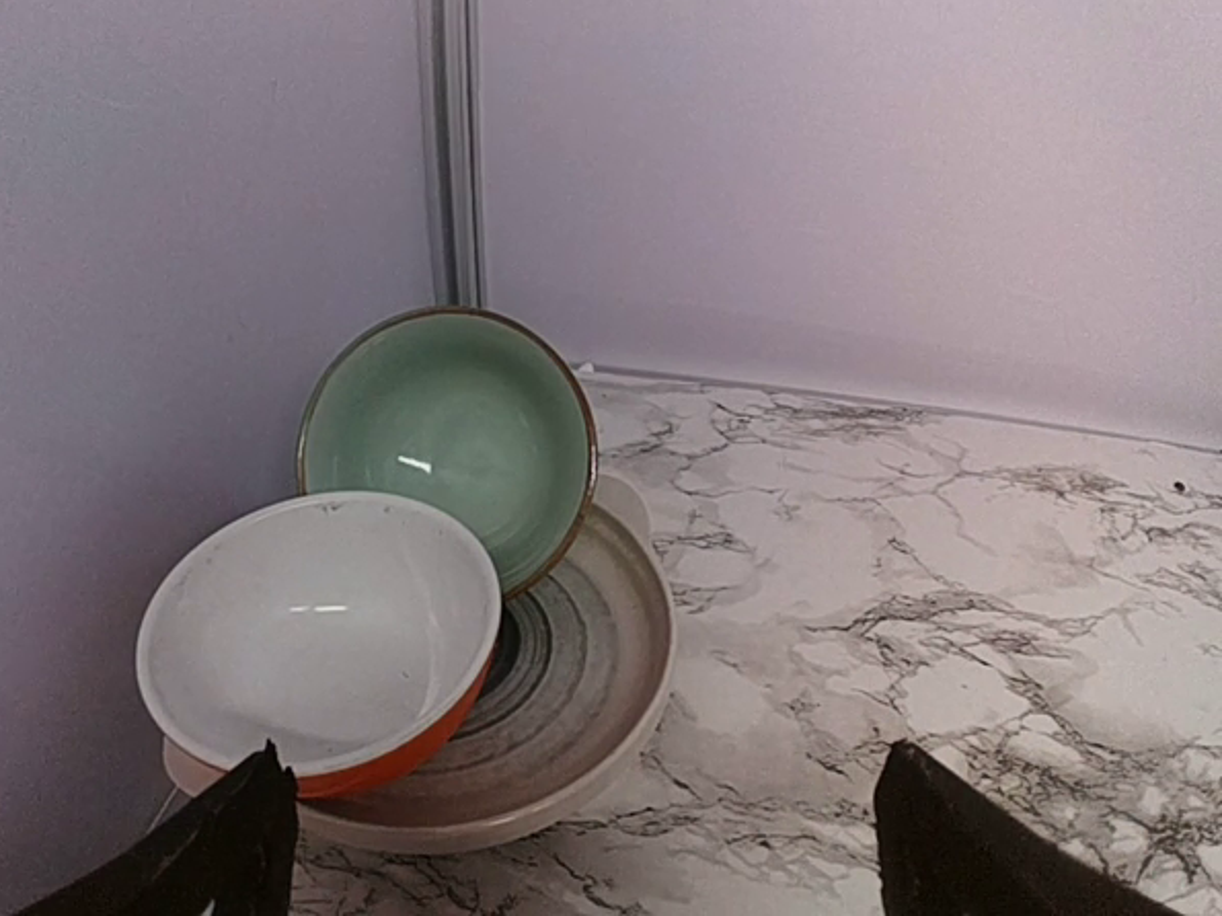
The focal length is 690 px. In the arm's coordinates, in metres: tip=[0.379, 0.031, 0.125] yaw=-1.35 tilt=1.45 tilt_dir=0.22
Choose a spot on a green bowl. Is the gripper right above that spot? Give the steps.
Green bowl: pixel (452, 411)
Spot straight below the gripper: below the picture
Gap right in the picture ≈ -0.053 m
Gap up in the picture ≈ 0.201 m
Picture right, in the arm's axes = (cos(yaw), sin(yaw)) = (cos(-1.35), sin(-1.35)) = (0.219, -0.976)
Picture up, in the arm's axes = (-sin(yaw), cos(yaw)) = (0.976, 0.219)
Move = gap right × picture right + gap up × picture up = -0.053 × (0.219, -0.976) + 0.201 × (0.976, 0.219) = (0.185, 0.096) m
Goal = tip + move = (0.379, 0.031) + (0.185, 0.096) = (0.564, 0.127) m
Distance to move = √(0.185² + 0.096²) = 0.208 m
Lined up (within 0.02 m)? 0.208 ≥ 0.02, so no
